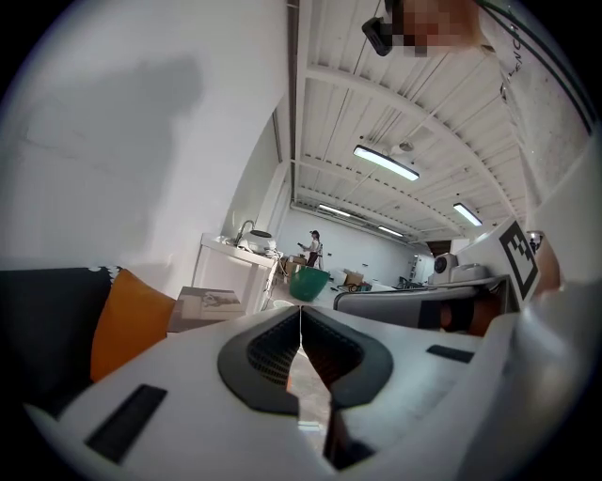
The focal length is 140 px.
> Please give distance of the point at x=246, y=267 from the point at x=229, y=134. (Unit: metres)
Best guess: 0.875 metres.
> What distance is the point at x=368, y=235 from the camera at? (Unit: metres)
Around 4.477 metres.
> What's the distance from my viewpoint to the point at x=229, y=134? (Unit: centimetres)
Estimated at 74.0 centimetres.
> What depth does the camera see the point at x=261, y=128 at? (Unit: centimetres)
112.3 centimetres, roughly.
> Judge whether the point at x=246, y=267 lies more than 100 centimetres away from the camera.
nope
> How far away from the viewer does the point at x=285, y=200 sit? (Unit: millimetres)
I'd estimate 4099 millimetres.
